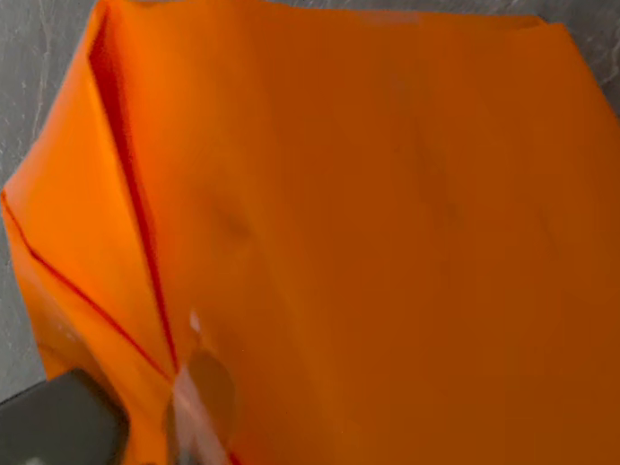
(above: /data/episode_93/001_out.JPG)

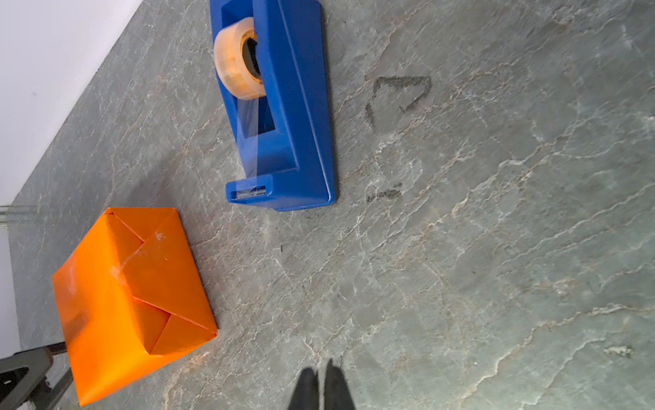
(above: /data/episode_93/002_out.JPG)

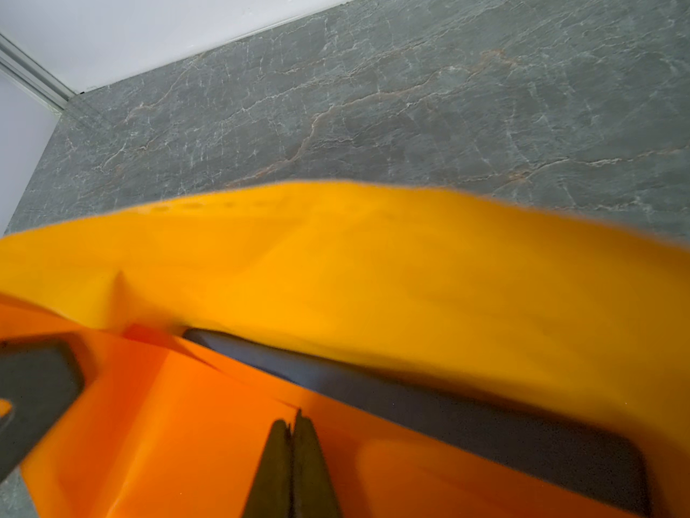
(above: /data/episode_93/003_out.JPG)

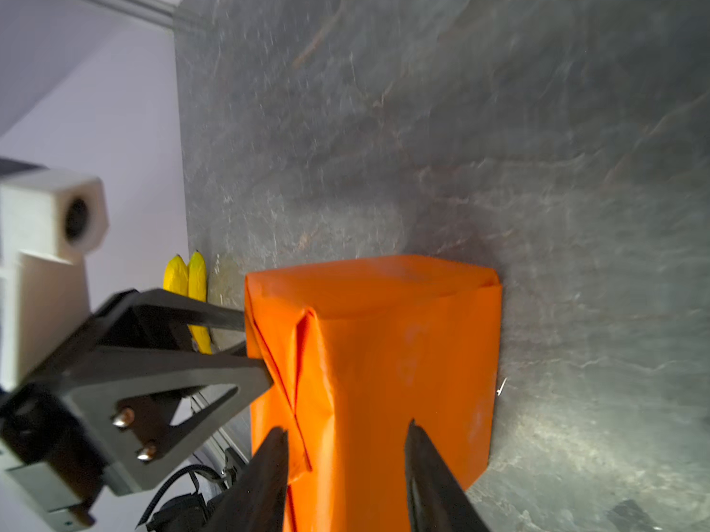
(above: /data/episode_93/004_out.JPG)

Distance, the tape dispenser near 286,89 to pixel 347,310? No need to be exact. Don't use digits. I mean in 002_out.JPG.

sixteen centimetres

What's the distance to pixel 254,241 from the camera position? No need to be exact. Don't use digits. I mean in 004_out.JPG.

forty-three centimetres

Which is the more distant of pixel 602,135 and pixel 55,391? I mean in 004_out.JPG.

pixel 602,135

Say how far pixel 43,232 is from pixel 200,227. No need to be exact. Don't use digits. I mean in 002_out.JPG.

forty-six centimetres

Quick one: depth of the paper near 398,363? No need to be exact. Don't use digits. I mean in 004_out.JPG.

fourteen centimetres

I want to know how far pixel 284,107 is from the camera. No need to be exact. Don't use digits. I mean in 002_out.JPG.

twenty-one centimetres

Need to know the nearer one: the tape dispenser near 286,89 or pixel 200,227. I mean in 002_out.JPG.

the tape dispenser near 286,89

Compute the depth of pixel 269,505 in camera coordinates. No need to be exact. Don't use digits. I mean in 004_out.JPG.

seven centimetres

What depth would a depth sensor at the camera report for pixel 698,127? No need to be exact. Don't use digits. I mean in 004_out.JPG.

thirteen centimetres

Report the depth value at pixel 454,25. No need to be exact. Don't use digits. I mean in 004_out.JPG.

twenty centimetres

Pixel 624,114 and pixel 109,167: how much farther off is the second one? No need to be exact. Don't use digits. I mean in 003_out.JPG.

eighteen centimetres

